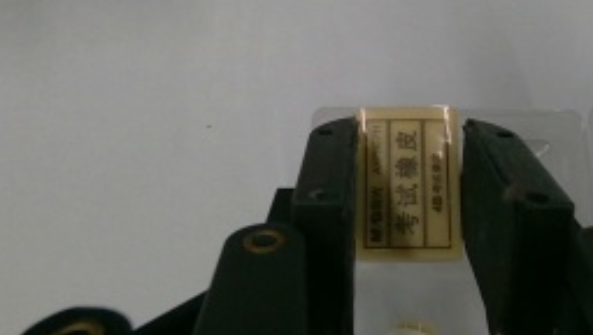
Tell me which of the surface at (447, 80) and the cream eraser at (408, 182) sits nearer to the lens. Answer: the cream eraser at (408, 182)
Tell me how far into the scene the surface at (398, 150) sits, measured from the camera. [centimeters] Round it. Answer: 9 centimeters
Which is the far one, the surface at (396, 333) or the surface at (26, 182)? Answer: the surface at (26, 182)
Please report the distance between the lens and the surface at (36, 303). [centimeters] Round it. Answer: 15 centimeters
depth from camera for the surface at (1, 331)
[centimeters] Round it. Answer: 15 centimeters
I'd like to know the distance between the cream eraser at (408, 182) and the surface at (1, 331). [centimeters] Round it. Answer: 13 centimeters
Give the 3D distance separating the surface at (52, 75) and the surface at (398, 150). [centimeters] Round it. Answer: 13 centimeters
Work out how far the surface at (52, 75) is from the camera's viewpoint. [centimeters] Round it. Answer: 17 centimeters
